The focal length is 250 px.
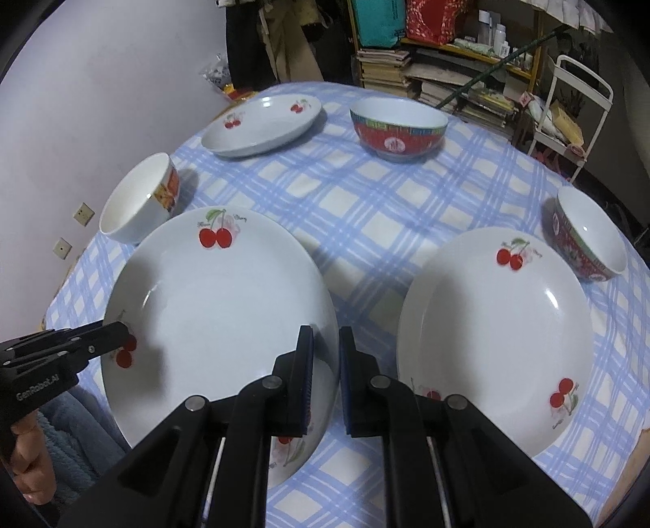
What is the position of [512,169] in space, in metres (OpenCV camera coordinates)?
(0.239, -0.127, 0.231)

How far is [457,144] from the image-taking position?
0.857ft

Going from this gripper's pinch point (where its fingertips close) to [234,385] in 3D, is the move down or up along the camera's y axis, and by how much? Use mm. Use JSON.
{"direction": "down", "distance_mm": 37}

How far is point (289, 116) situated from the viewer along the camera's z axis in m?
0.353

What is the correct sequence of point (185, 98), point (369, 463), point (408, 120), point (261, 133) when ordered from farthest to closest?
1. point (185, 98)
2. point (261, 133)
3. point (408, 120)
4. point (369, 463)

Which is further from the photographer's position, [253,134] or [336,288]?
[253,134]

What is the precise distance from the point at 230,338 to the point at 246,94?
115.1 cm

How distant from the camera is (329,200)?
0.238 metres

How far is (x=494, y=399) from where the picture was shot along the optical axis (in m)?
0.140

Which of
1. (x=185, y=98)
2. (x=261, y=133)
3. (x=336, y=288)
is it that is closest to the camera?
(x=336, y=288)

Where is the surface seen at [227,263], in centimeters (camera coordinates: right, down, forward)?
(-6.8, -0.4, 16.7)

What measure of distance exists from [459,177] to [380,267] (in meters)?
0.150

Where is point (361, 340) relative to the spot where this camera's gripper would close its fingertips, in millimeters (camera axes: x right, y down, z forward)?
(27, 17, 53)

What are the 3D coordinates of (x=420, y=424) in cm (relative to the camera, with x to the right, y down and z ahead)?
(2.7, 4.3, 5.6)

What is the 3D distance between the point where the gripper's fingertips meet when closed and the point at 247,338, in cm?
5.5

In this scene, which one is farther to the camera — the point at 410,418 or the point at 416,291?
the point at 416,291

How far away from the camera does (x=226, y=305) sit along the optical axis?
0.162 m

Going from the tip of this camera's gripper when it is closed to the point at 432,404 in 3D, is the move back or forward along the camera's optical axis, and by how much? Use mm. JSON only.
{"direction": "back", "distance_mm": 60}

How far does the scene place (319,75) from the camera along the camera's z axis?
32.46 inches

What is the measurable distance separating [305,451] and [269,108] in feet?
1.527

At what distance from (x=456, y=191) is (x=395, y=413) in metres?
0.239

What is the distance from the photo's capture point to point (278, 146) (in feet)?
0.942

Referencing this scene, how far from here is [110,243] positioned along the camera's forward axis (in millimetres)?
295

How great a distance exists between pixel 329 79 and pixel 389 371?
113.1 centimetres

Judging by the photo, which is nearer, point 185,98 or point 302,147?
point 302,147

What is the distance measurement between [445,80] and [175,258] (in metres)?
1.002

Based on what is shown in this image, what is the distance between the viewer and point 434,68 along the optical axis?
2.163ft
